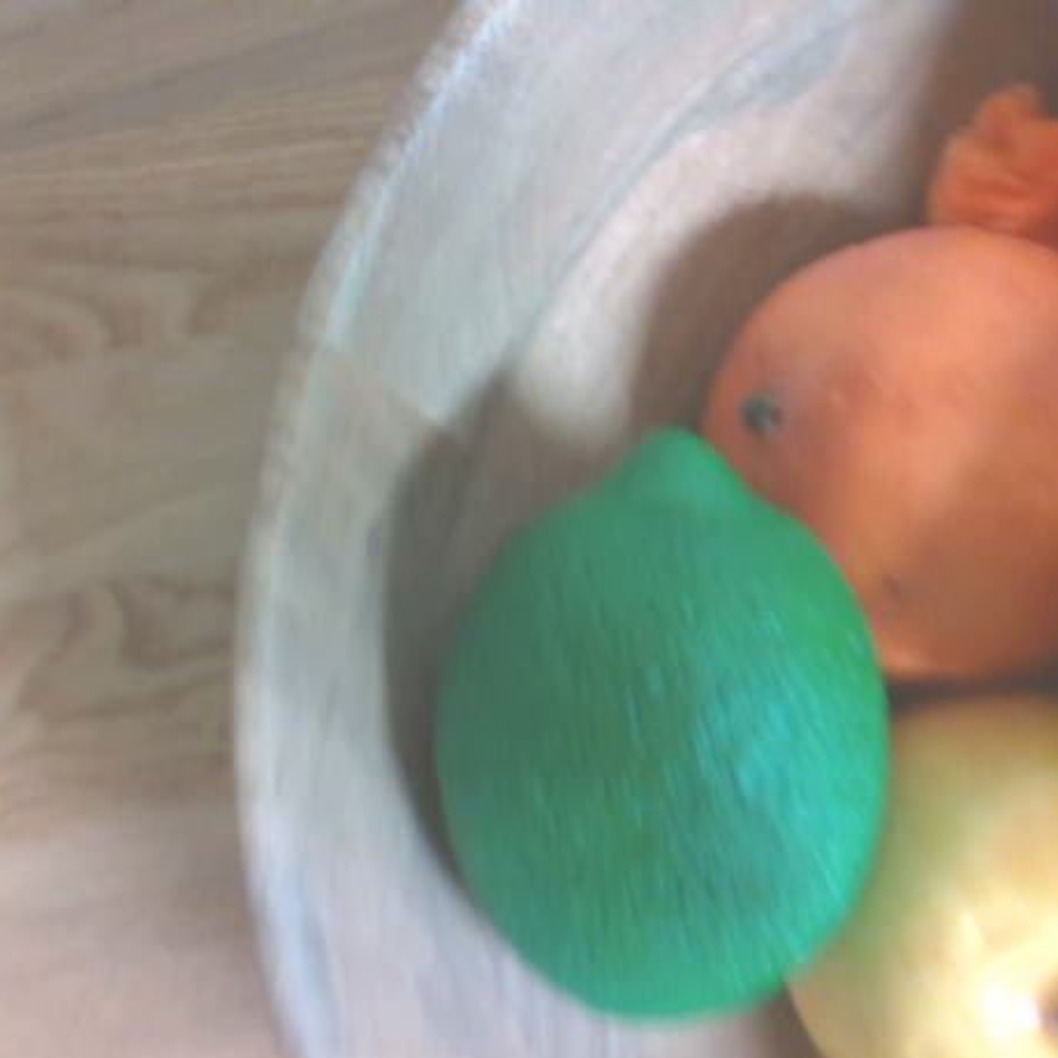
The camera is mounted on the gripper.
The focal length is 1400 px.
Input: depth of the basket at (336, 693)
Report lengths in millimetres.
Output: approx. 203 mm
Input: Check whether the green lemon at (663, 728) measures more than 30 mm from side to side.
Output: yep
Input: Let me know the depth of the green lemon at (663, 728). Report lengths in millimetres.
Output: approx. 192 mm
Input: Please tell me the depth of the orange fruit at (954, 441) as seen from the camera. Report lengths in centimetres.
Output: approx. 21.2 cm
